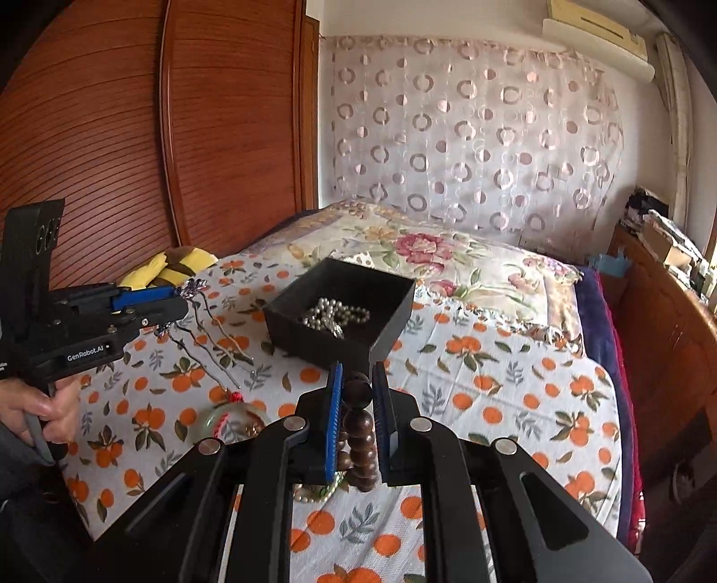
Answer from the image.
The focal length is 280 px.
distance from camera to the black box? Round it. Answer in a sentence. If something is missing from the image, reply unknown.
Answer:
The range from the camera to the black box is 28cm.
